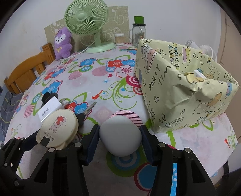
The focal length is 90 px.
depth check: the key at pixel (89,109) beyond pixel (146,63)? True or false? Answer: True
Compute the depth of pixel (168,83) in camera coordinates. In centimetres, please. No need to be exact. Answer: Maybe 7 cm.
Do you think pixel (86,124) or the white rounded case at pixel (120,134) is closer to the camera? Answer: The white rounded case at pixel (120,134) is the nearer one.
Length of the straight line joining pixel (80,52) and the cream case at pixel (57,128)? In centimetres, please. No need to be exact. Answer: Looks like 53 cm.
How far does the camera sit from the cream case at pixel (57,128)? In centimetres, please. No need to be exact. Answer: I'd say 11 cm.
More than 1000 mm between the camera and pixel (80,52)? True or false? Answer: False
